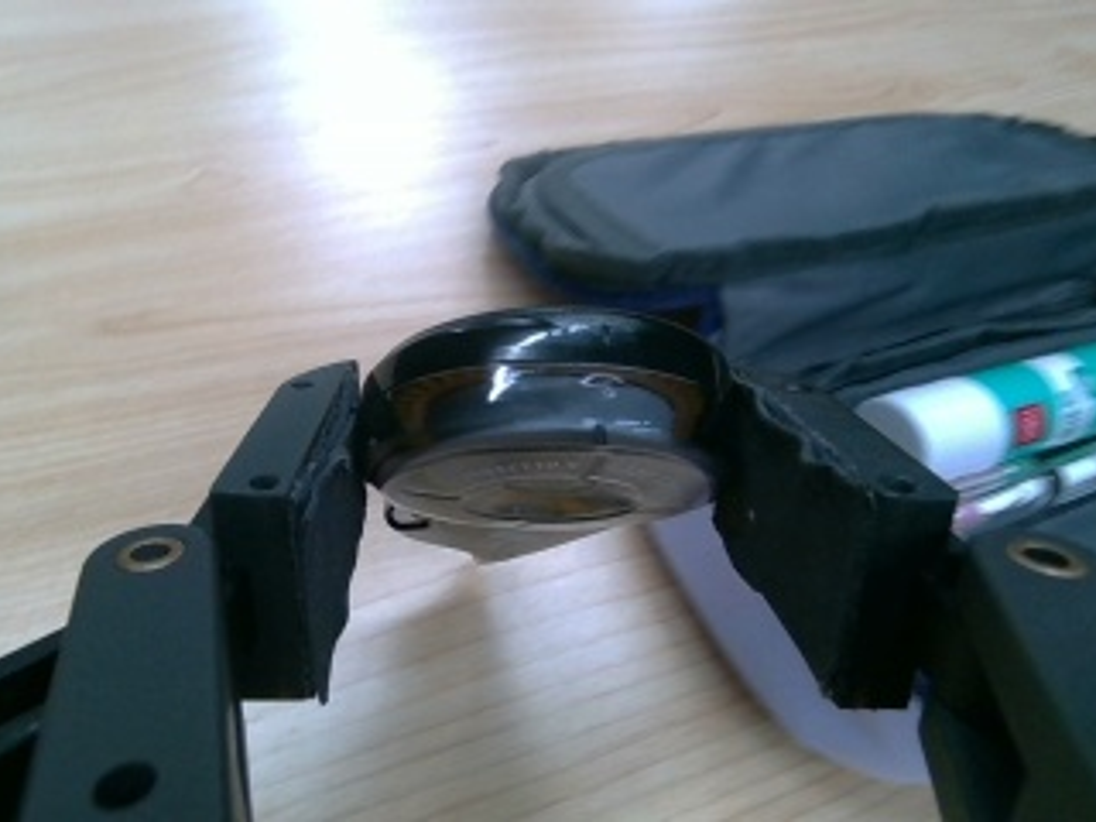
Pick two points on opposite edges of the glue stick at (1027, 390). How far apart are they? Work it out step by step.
True size: about 2.3 cm
Endpoints: (1019, 359), (1041, 446)
Size in pixels = sqrt((1041 - 1019)^2 + (446 - 359)^2) = 90 px
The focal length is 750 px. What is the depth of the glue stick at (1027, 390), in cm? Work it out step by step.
Distance = focal length * true size / size in pixels = 750 * 2.3 / 90 = 19.2 cm
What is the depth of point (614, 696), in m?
0.17
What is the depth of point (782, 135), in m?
0.26
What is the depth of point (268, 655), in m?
0.07
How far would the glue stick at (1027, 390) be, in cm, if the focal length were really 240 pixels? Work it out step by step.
Distance = focal length * true size / size in pixels = 240 * 2.3 / 90 = 6.1 cm
